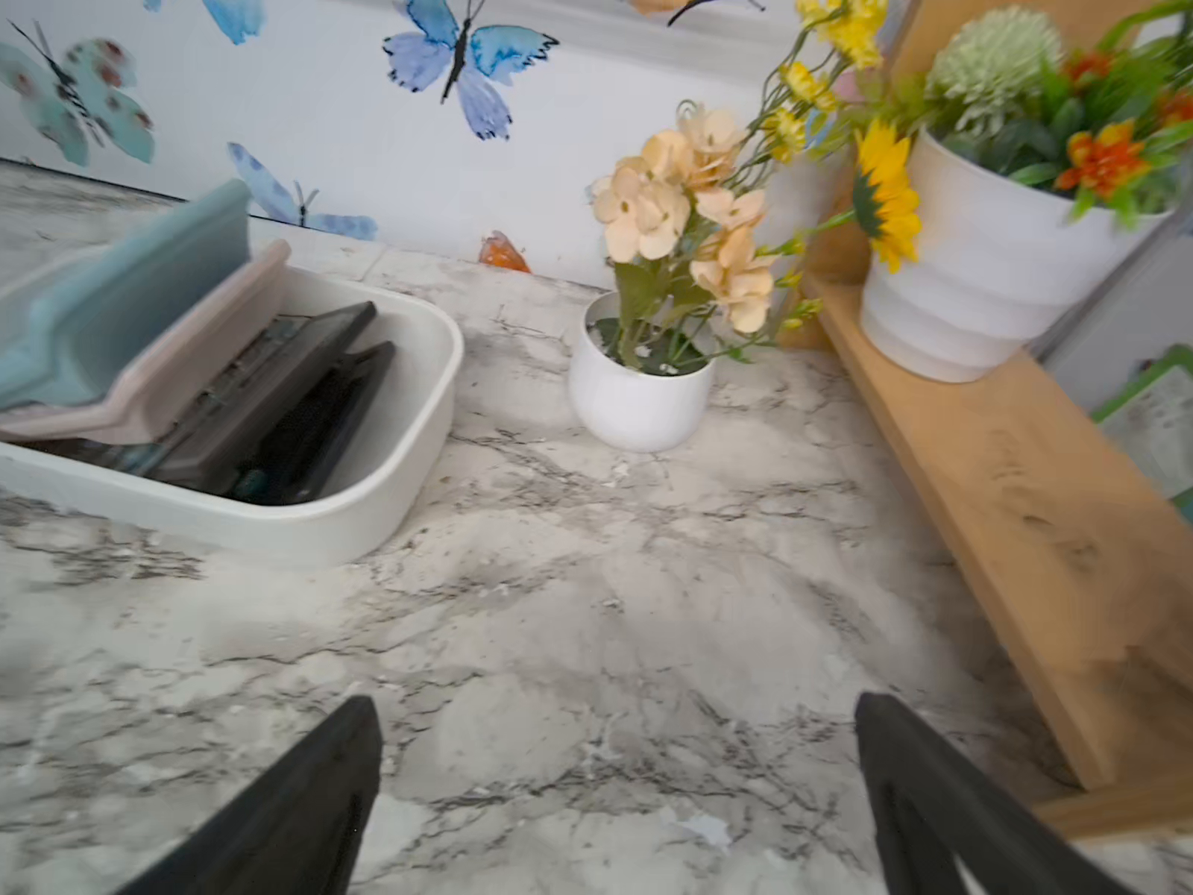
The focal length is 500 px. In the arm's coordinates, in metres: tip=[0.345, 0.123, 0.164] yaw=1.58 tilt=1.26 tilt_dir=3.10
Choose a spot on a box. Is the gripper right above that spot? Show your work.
Box: at (320, 527)
Spot straight below the gripper: (548, 867)
Gap right in the image ≈ -0.117 m
Gap up in the image ≈ 0.104 m
Image right, in the arm's axes = (cos(yaw), sin(yaw)) = (cos(1.58), sin(1.58)) = (-0.009, 1.000)
Image up, in the arm's axes = (-sin(yaw), cos(yaw)) = (-1.000, -0.009)
Move = gap right · image right + gap up · image up = -0.117 · (-0.009, 1.000) + 0.104 · (-1.000, -0.009) = (-0.103, -0.118) m
Goal = tip + move = (0.345, 0.123) + (-0.103, -0.118) = (0.242, 0.005) m
Length of the move = √((-0.103)² + (-0.118)²) = 0.157 m
Lined up (within 0.02 m)? 0.157 ≥ 0.02, so no
